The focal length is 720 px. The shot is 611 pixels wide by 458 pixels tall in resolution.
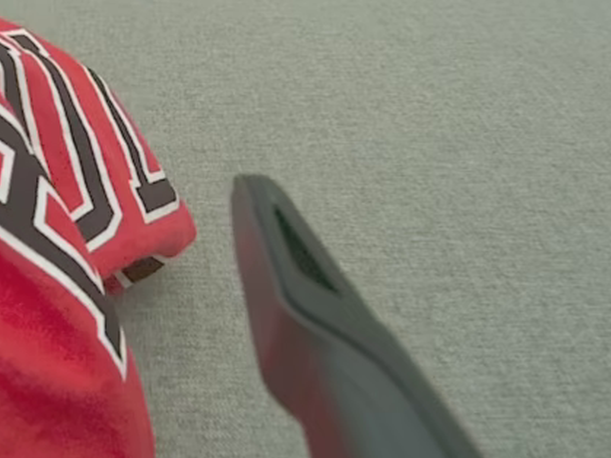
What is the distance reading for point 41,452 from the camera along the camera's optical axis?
132 millimetres

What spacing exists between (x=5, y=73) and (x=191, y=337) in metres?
0.101

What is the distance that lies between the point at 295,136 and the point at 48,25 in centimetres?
14.7

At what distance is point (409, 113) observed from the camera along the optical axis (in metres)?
0.336

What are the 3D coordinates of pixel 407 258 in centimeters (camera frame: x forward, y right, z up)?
(26.4, 3.1, -0.9)

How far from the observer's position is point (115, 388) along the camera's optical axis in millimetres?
141

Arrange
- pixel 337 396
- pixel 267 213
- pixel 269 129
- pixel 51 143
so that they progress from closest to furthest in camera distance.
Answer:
pixel 337 396, pixel 267 213, pixel 51 143, pixel 269 129

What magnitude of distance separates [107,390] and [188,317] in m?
0.083

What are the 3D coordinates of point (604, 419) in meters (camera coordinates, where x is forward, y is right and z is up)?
(0.235, 0.077, -0.050)

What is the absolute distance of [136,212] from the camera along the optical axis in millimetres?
177

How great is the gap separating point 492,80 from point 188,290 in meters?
0.207

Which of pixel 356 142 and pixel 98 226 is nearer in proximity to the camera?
pixel 98 226

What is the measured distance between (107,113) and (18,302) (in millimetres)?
65

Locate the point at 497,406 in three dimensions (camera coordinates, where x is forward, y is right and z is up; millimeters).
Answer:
(229, 49, -47)

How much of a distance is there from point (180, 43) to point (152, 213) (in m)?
0.191

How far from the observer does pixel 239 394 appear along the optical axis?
0.208 m

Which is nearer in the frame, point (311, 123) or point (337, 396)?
point (337, 396)

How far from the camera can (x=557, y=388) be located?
0.784 feet

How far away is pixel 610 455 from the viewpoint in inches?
8.95

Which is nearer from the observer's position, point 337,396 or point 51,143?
point 337,396

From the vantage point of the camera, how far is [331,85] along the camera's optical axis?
343 millimetres

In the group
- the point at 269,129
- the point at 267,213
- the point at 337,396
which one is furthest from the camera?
the point at 269,129

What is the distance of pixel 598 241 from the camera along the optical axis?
29.4 centimetres
